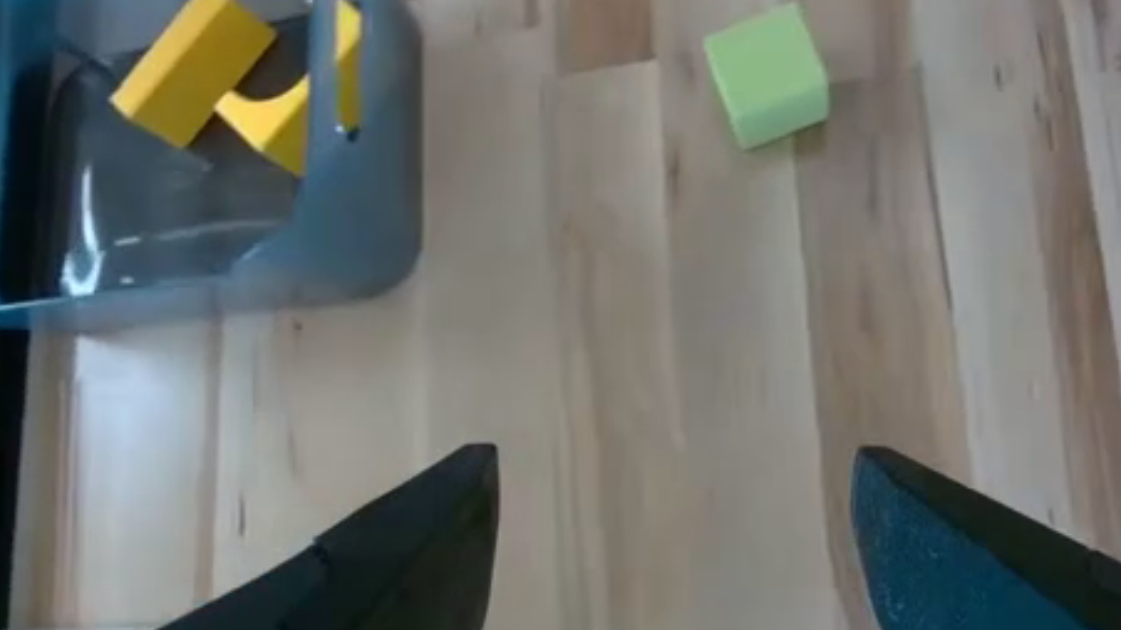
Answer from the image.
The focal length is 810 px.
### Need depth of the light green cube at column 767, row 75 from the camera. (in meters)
around 0.247 meters

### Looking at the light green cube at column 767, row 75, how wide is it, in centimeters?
around 3.2 centimeters

